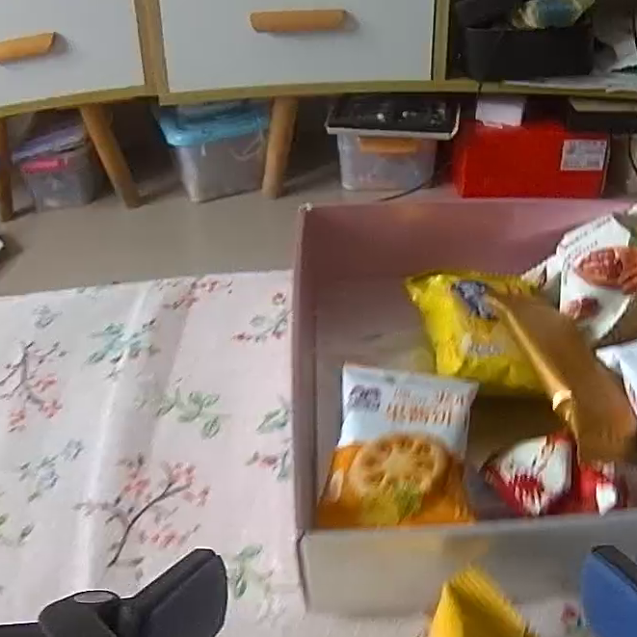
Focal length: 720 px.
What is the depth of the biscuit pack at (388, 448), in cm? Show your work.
True span: about 4.2 cm
Opposite edges: (338, 446), (465, 451)
Span in the image = sqrt((465 - 338)^2 + (451 - 446)^2) = 127 px
Depth = focal length * true span / span in the image = 720 * 4.2 / 127 = 23.8 cm
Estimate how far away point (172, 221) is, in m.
1.015
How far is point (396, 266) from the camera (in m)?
0.362
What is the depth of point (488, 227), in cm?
35.6
